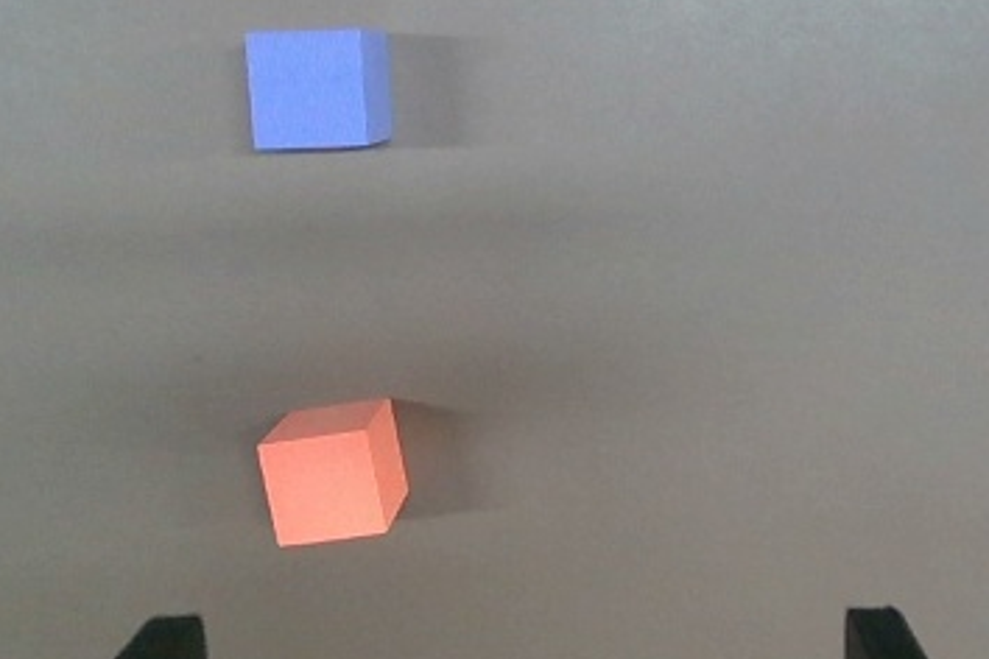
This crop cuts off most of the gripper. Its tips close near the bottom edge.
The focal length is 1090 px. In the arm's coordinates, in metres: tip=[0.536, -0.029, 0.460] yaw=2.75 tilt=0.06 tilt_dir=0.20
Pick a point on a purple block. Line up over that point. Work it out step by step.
Purple block: at (314, 87)
Spot straight below the gripper: (615, 218)
Offset right in the image ~ -0.152 m
Offset up in the image ~ 0.077 m
Image right, in the arm's axes = (cos(yaw), sin(yaw)) = (cos(2.75), sin(2.75)) = (-0.924, 0.382)
Image up, in the arm's axes = (-sin(yaw), cos(yaw)) = (-0.382, -0.924)
Move = offset right * image right + offset up * image up = -0.152 * (-0.924, 0.382) + 0.077 * (-0.382, -0.924) = (0.111, -0.129) m
Target = tip + move = (0.536, -0.029) + (0.111, -0.129) = (0.647, -0.158) m
Distance to move = sqrt(0.111**2 + (-0.129)**2) = 0.170 m
Lined up before the move (within 0.02 m)? 0.170 >= 0.02, so no
